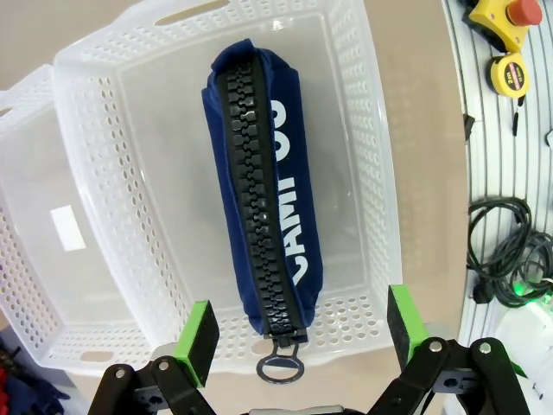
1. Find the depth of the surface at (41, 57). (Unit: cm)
approx. 22.7 centimetres
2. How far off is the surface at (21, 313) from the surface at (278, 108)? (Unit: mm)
approx. 379 millimetres
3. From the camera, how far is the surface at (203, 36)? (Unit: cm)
approx. 22.3 centimetres
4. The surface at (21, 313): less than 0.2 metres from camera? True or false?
false
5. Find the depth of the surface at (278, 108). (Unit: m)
approx. 0.221 metres
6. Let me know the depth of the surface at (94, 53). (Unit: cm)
approx. 18.2 centimetres
